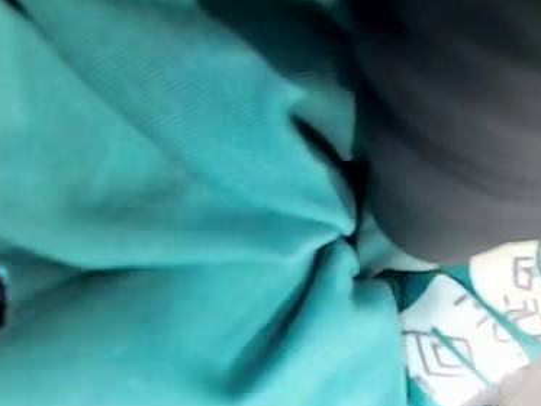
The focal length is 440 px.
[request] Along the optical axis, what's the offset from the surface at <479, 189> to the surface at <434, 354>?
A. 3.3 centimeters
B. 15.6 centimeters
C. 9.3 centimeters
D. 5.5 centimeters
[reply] A. 3.3 centimeters
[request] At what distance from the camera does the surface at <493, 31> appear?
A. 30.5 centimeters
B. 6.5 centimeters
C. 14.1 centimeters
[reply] B. 6.5 centimeters
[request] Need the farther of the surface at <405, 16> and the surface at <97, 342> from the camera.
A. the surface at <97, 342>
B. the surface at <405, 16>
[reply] A. the surface at <97, 342>
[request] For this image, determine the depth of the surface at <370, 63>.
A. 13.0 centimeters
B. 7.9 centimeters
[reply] B. 7.9 centimeters
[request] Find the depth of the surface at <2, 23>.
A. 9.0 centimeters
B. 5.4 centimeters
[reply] A. 9.0 centimeters
